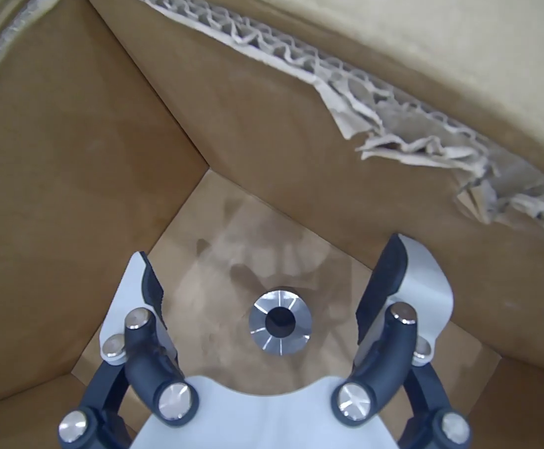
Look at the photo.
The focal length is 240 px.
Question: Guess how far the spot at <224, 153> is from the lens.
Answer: That's 159 millimetres.

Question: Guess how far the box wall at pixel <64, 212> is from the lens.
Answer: That's 121 millimetres.

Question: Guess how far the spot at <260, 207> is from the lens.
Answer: That's 208 millimetres.

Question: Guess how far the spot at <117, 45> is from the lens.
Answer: That's 101 millimetres.

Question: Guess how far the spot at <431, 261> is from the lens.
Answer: That's 88 millimetres.

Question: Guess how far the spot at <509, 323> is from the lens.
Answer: That's 115 millimetres.

